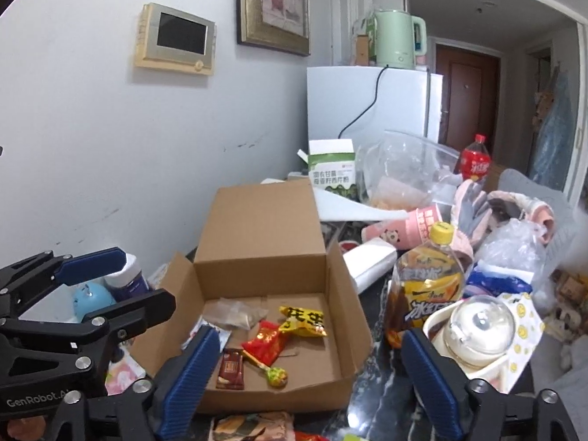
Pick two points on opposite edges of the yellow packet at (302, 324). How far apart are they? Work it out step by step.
Real size ≈ 4.5 cm
Edges: (301, 337), (304, 308)
Size in pixels = √((304 - 301)² + (337 - 308)²) = 29 px
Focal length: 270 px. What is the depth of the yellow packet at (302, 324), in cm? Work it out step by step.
Distance = focal length × real size / size in pixels = 270 × 4.5 / 29 = 41.9 cm
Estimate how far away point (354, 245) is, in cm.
61.9
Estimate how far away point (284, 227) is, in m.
0.506
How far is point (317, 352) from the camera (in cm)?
39.0
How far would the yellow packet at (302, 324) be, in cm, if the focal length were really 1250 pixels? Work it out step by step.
Distance = focal length × real size / size in pixels = 1250 × 4.5 / 29 = 194.0 cm
